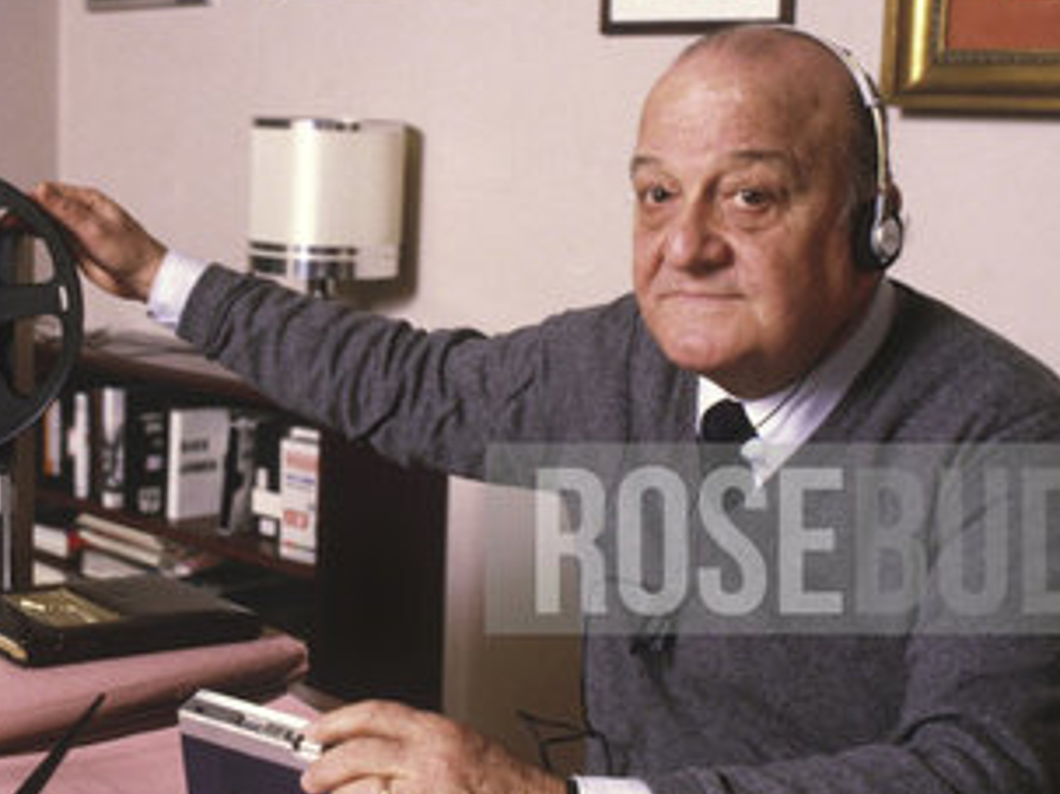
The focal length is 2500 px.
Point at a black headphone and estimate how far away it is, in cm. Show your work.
Position in the image: (879, 211)
Edges: (841, 47), (890, 264)
Apparent size = √((890 - 841)² + (264 - 47)²) = 222 px
Real size ≈ 16.7 cm
Distance = focal length × real size / apparent size = 2500 × 16.7 / 222 = 188.1 cm
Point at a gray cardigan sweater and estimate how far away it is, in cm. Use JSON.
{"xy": [718, 708], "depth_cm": 191.6}
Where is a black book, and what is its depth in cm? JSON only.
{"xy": [103, 620], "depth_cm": 183.5}
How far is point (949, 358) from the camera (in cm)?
187.7
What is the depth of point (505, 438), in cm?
219.2
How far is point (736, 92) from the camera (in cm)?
183.3
